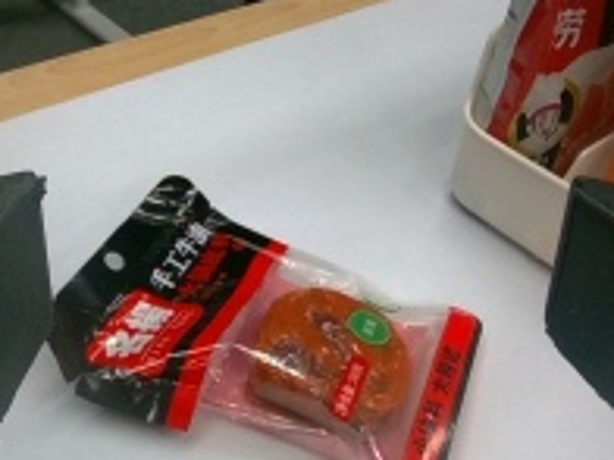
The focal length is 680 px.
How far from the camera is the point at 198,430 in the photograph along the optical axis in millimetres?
242

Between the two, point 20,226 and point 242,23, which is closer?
point 20,226

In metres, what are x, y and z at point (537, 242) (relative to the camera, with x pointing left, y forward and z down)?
(-0.110, 0.335, 0.006)

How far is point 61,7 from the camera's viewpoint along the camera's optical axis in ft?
6.072

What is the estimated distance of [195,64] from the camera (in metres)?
0.438

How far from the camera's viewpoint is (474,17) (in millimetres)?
571

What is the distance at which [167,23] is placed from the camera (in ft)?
6.169

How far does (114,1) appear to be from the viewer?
1928 millimetres

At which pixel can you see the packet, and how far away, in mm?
[267,339], 254 mm

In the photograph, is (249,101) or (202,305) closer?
(202,305)

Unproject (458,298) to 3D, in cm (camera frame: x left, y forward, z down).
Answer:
(-6.9, 31.6, 3.2)

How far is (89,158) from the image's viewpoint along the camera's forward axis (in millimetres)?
347

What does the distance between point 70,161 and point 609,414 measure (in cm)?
27.4

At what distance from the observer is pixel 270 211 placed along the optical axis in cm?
34.0

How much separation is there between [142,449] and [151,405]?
1.6 centimetres

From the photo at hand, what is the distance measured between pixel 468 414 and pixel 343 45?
1.001 feet

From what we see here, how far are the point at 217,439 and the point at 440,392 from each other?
8.5 cm

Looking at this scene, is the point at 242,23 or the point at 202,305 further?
the point at 242,23
